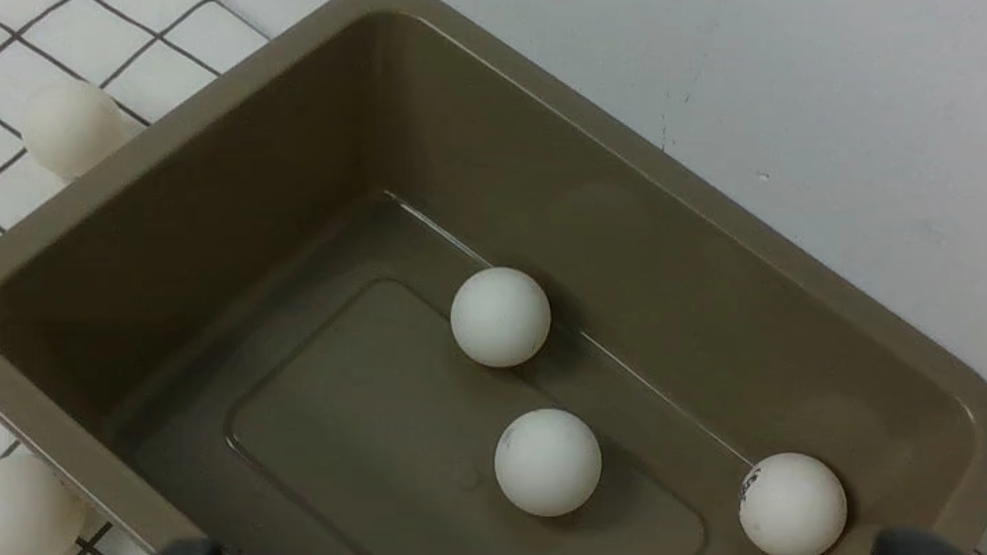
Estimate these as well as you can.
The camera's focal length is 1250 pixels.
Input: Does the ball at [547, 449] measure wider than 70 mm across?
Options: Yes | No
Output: No
